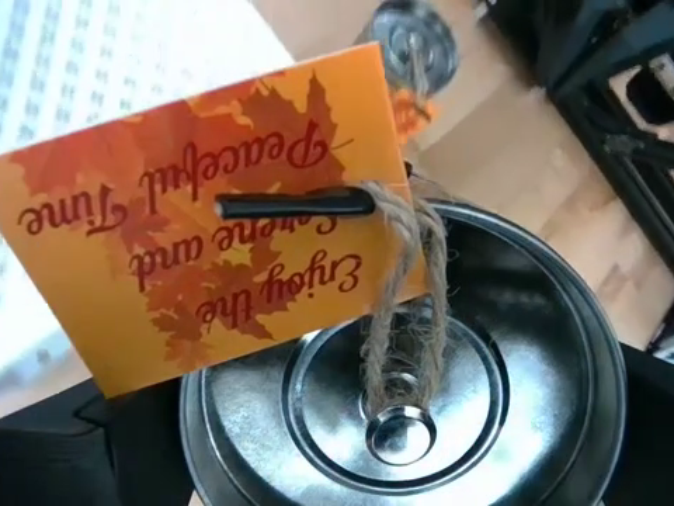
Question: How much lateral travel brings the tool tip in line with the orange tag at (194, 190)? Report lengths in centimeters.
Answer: 3.0 to the left

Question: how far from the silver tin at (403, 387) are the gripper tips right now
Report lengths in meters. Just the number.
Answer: 0.032

